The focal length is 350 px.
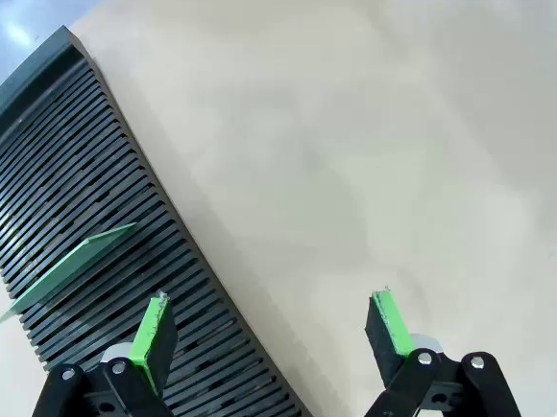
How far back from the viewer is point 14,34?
1.288m

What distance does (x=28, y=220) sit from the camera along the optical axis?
0.793ft

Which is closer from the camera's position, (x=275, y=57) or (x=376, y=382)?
(x=376, y=382)

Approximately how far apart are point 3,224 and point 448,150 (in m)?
0.382

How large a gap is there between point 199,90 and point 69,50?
0.127m

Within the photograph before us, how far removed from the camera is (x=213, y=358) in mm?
221

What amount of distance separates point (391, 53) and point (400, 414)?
26.4cm

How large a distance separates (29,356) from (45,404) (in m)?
0.243

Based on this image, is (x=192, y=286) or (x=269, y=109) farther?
(x=269, y=109)

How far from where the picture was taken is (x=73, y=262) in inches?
8.32

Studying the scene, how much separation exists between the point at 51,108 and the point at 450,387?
330mm

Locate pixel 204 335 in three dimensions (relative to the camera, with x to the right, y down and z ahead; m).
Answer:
(-0.050, 0.086, 0.220)

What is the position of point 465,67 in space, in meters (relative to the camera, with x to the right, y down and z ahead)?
(0.159, -0.119, 0.249)

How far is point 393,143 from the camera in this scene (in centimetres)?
24.7

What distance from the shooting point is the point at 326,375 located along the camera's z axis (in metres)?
0.230

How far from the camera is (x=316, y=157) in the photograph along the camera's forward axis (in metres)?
0.250

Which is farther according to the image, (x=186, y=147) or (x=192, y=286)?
(x=186, y=147)

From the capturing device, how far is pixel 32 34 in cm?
127.1

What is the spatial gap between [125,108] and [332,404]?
0.288 metres

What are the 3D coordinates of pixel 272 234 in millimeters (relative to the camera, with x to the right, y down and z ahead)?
(-4, 18, 246)

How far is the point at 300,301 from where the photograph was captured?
23.9 centimetres
